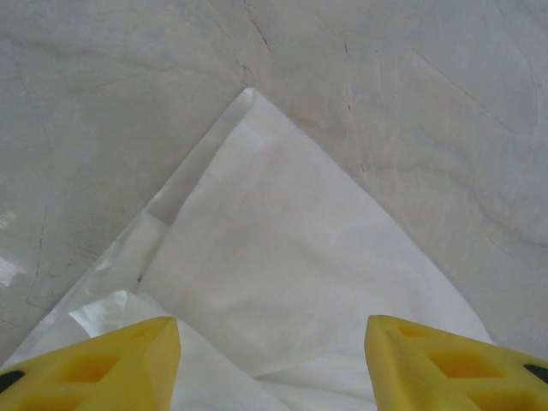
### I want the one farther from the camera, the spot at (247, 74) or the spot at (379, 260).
It's the spot at (379, 260).

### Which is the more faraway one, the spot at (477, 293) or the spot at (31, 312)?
Probably the spot at (477, 293).

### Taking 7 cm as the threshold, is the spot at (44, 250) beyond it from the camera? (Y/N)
Y.

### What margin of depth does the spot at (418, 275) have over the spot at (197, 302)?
My estimate is 5.1 cm.

